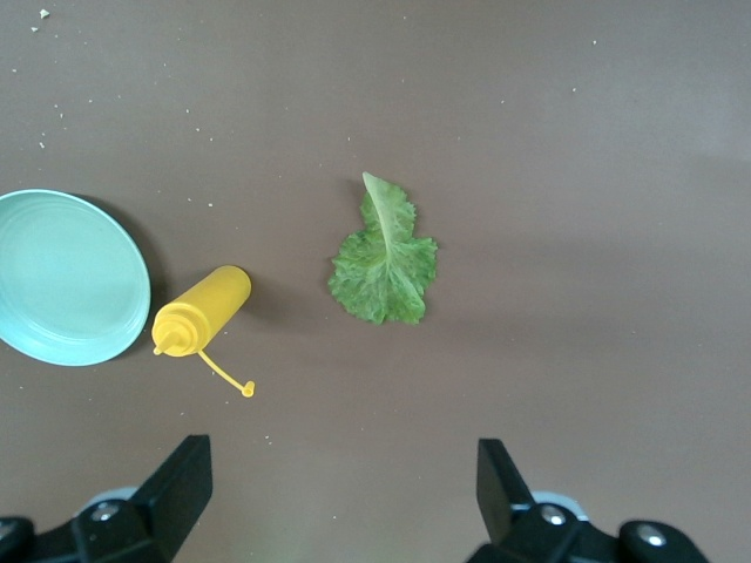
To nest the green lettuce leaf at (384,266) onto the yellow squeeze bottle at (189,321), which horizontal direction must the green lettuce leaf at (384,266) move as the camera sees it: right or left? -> left
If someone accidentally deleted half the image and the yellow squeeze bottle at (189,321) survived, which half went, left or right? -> right
